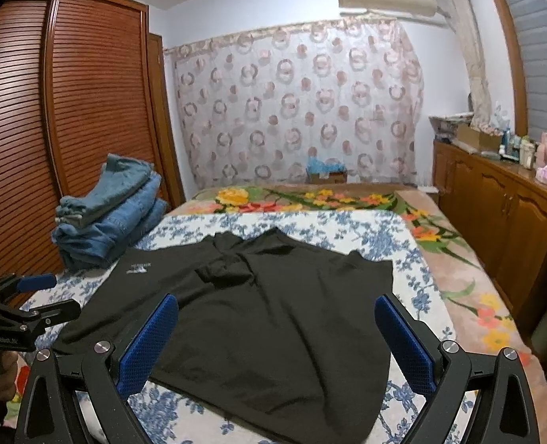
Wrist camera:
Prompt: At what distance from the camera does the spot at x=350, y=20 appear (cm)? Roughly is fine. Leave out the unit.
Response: 147

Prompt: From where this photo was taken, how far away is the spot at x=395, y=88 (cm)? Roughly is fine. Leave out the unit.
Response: 161

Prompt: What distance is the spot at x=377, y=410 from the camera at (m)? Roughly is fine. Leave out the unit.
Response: 0.13

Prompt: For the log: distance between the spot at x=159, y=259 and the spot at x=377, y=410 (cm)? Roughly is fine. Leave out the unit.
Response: 35

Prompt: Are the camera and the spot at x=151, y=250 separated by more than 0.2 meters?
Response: Yes.

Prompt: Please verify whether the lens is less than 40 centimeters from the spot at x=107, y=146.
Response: No.

